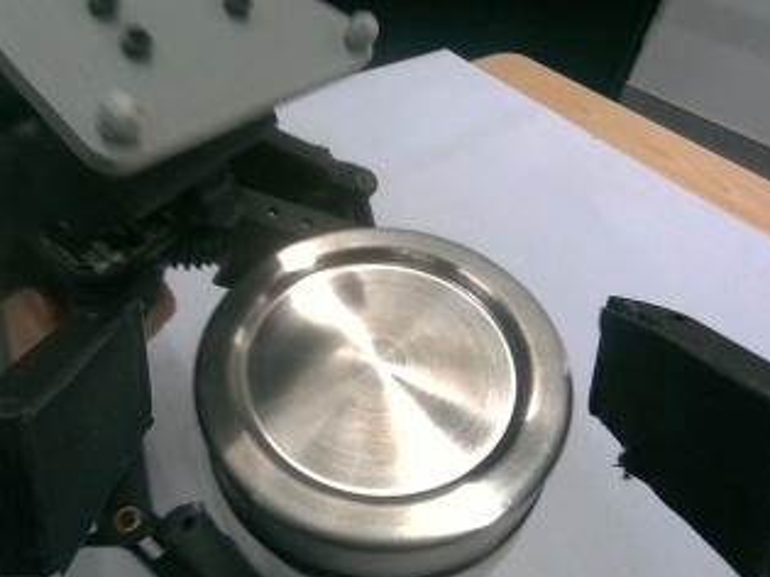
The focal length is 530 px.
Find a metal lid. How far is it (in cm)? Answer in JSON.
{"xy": [385, 380], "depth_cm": 10.8}
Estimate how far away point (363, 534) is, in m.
0.089
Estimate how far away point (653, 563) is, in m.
0.220
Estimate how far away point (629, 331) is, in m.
0.084
